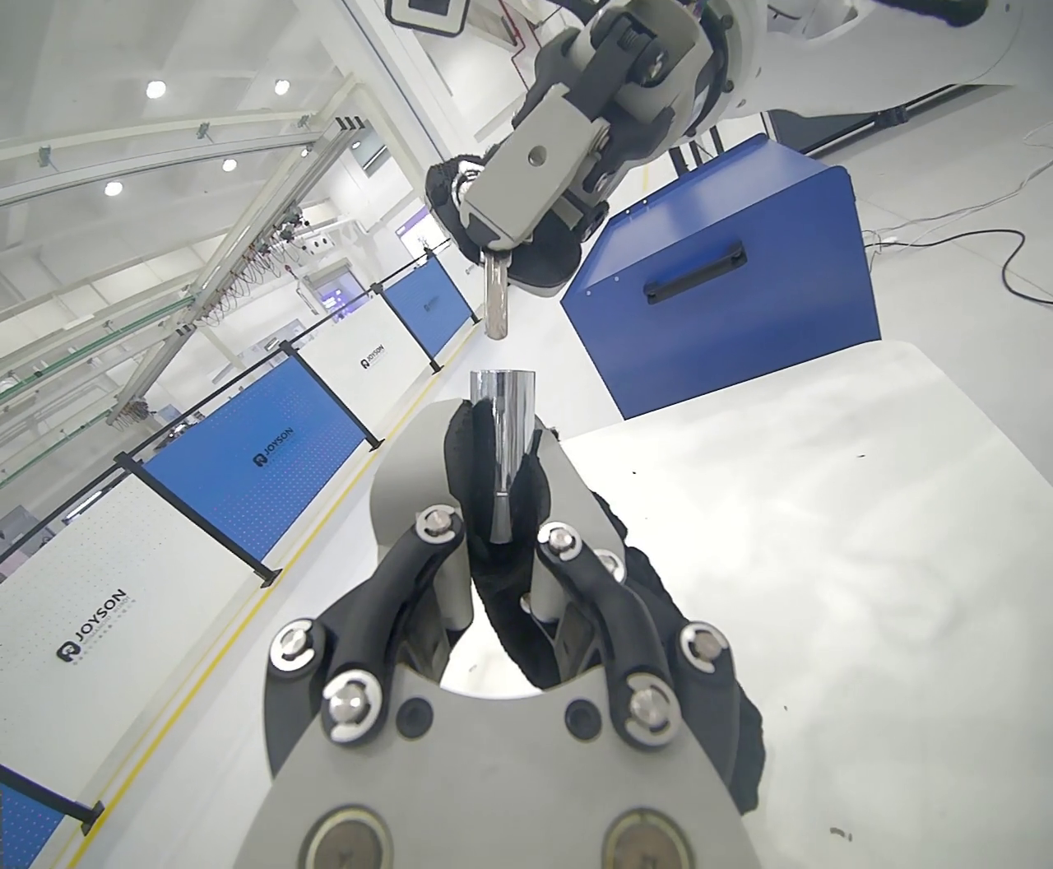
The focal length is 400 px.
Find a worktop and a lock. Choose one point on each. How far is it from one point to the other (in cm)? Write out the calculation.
Worktop: at (824, 535), depth ≈ 34.8 cm
Lock: at (499, 420), depth ≈ 11.7 cm
Gap across the image ≈ 31.0 cm
Depth gap = 34.8 - 11.7 = 23.1 cm
Straight-line distance = sqrt(gap across the image^2 + depth gap^2) = sqrt(31.0^2 + 23.1^2) = 38.7 cm
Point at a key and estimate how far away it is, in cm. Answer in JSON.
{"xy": [495, 300], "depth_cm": 12.7}
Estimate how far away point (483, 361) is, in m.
4.01
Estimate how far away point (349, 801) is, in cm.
5.1
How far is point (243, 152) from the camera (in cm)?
412.7
